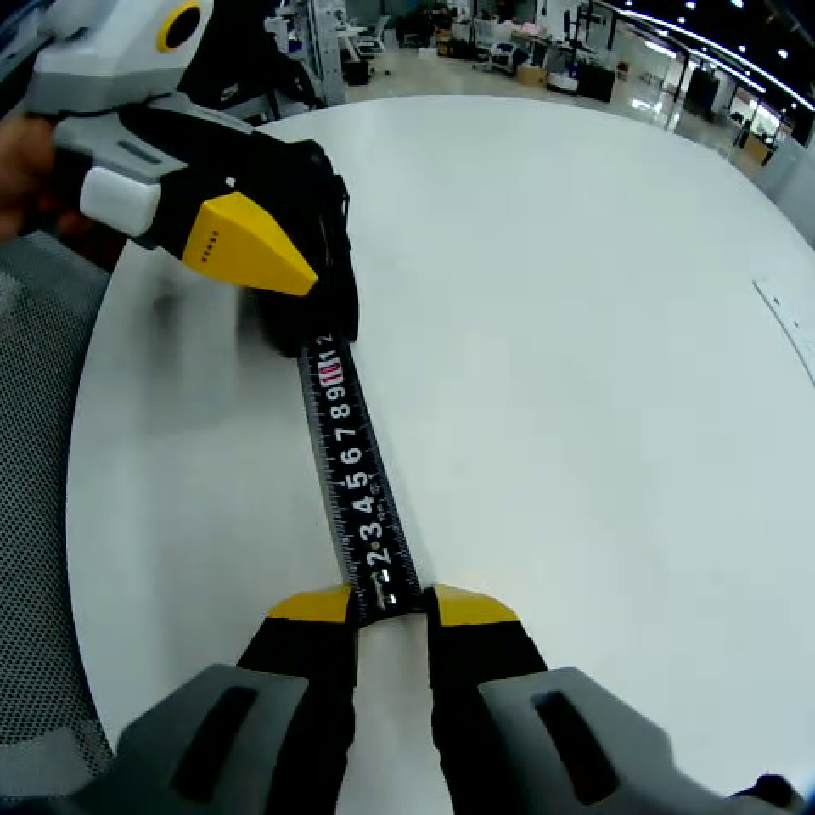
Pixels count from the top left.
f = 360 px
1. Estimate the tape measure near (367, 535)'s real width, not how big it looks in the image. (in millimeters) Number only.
24
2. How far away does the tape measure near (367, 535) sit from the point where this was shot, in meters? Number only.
0.123
